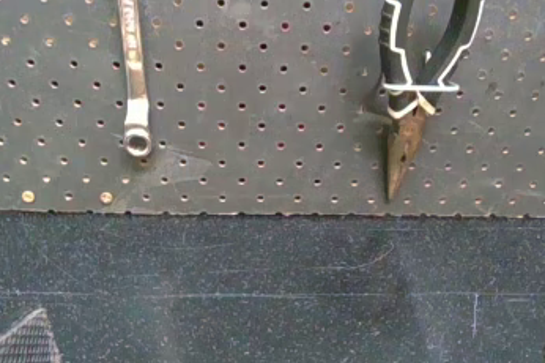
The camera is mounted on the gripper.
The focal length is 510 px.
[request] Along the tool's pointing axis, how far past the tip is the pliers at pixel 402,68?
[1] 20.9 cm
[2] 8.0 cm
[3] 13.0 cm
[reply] 1
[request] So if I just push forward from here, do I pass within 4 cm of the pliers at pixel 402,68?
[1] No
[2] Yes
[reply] 1
